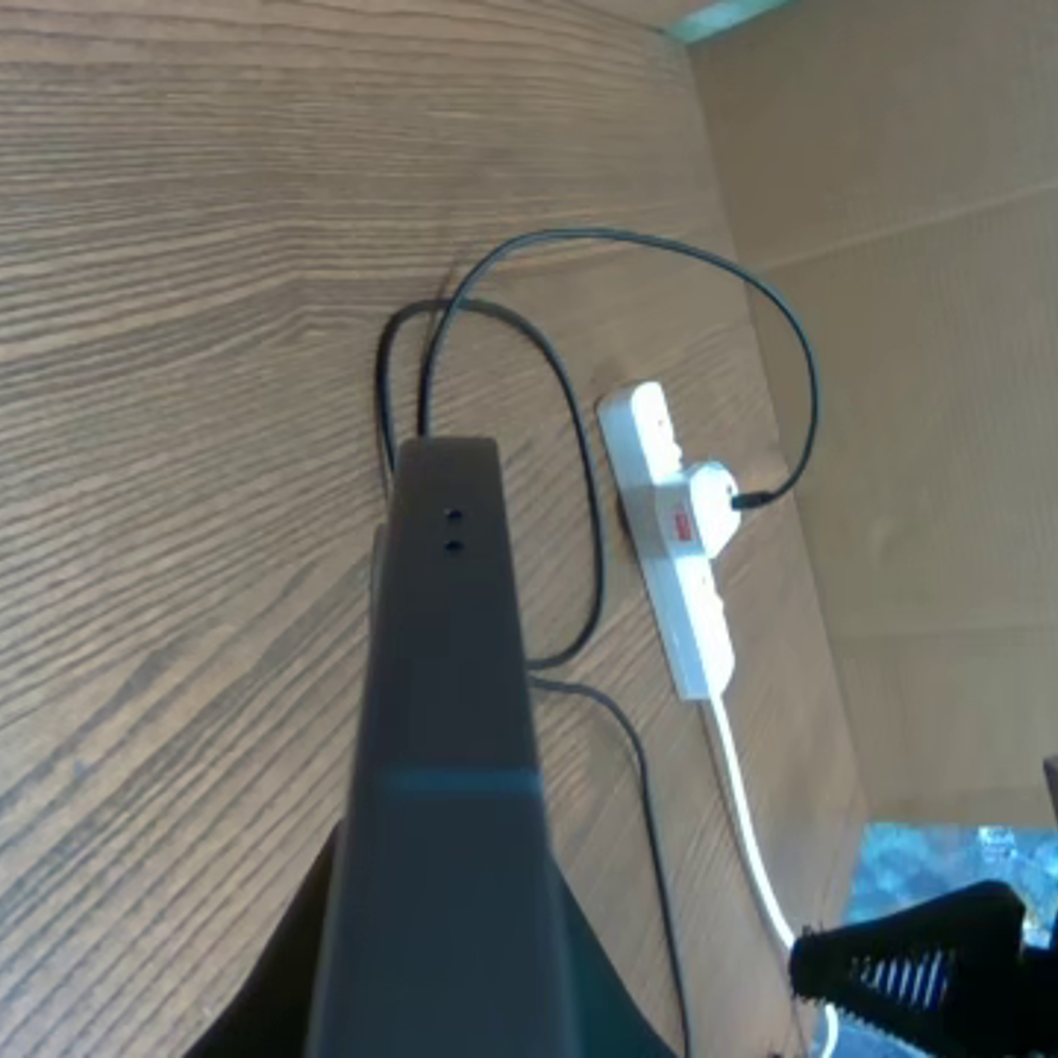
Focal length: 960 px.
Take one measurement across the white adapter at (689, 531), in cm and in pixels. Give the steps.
True span ≈ 20.3 cm
Opposite edges: (646, 382), (731, 672)
Span in pixels = sqrt((731 - 646)^2 + (672 - 382)^2) = 302 px
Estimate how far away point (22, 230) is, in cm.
27.5
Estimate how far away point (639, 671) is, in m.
0.578
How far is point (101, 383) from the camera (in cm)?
29.0
